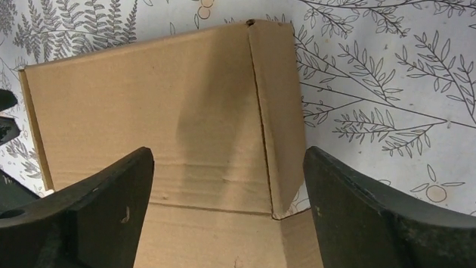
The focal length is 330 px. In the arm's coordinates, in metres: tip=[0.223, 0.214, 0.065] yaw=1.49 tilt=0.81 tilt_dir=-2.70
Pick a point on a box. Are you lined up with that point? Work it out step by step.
Box: at (190, 95)
Where the gripper would land if it went straight down: (236, 147)
Offset right in the image ~ -0.025 m
Offset up in the image ~ 0.023 m
Image right, in the arm's axes = (cos(yaw), sin(yaw)) = (cos(1.49), sin(1.49)) = (0.081, 0.997)
Image up, in the arm's axes = (-sin(yaw), cos(yaw)) = (-0.997, 0.081)
Move = offset right * image right + offset up * image up = -0.025 * (0.081, 0.997) + 0.023 * (-0.997, 0.081) = (-0.025, -0.023) m
Target = tip + move = (0.223, 0.214) + (-0.025, -0.023) = (0.198, 0.191) m
Distance to move = sqrt((-0.025)**2 + (-0.023)**2) = 0.034 m
Lined up (within 0.02 m)? 0.034 >= 0.02, so no
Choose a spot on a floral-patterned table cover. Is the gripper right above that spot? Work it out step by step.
Floral-patterned table cover: at (409, 2)
Where the gripper would land if it went straight down: (236, 147)
Offset right in the image ~ 0.069 m
Offset up in the image ~ 0.068 m
Image right, in the arm's axes = (cos(yaw), sin(yaw)) = (cos(1.49), sin(1.49)) = (0.081, 0.997)
Image up, in the arm's axes = (-sin(yaw), cos(yaw)) = (-0.997, 0.081)
Move = offset right * image right + offset up * image up = 0.069 * (0.081, 0.997) + 0.068 * (-0.997, 0.081) = (-0.062, 0.074) m
Target = tip + move = (0.223, 0.214) + (-0.062, 0.074) = (0.161, 0.288) m
Distance to move = sqrt((-0.062)**2 + 0.074**2) = 0.097 m
Lined up (within 0.02 m)? 0.097 >= 0.02, so no
